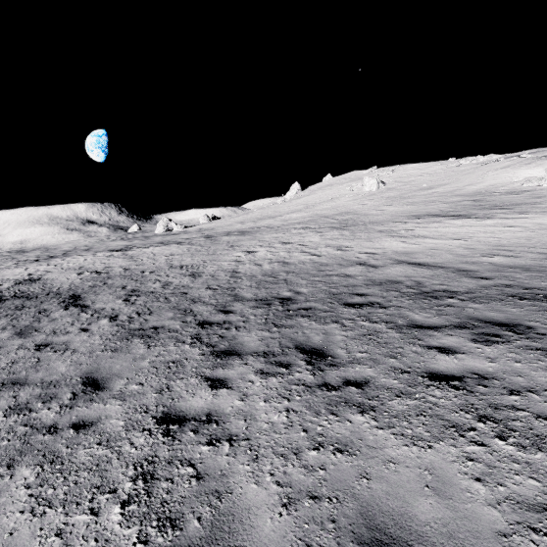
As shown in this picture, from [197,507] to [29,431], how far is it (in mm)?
3152

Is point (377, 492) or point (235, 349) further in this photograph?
point (235, 349)

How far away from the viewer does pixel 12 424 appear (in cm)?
476

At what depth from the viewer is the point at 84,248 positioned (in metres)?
48.9

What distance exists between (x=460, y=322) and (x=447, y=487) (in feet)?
15.5

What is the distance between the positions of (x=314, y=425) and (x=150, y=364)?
151 inches

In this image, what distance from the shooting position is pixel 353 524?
106 inches

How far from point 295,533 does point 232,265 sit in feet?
50.2

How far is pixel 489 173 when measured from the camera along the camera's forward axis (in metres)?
36.0

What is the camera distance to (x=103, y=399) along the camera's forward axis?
521 cm

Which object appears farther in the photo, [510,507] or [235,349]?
[235,349]

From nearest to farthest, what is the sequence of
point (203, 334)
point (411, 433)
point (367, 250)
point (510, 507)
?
1. point (510, 507)
2. point (411, 433)
3. point (203, 334)
4. point (367, 250)

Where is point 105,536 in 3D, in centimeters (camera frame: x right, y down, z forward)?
(-153, 240, 284)

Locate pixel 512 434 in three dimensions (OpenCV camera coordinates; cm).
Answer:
(273, 184, 352)

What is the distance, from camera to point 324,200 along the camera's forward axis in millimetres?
52246

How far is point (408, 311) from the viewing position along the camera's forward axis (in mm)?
7874

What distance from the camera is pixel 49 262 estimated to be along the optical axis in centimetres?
3121

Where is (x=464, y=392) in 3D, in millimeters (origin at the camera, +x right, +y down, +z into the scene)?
(2699, 1685, 4371)

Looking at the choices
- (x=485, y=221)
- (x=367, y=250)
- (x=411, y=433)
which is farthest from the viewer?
(x=485, y=221)

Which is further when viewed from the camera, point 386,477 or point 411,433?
point 411,433

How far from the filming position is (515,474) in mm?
3009

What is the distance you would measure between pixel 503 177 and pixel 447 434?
127 ft

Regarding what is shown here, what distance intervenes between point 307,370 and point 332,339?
1.38 metres
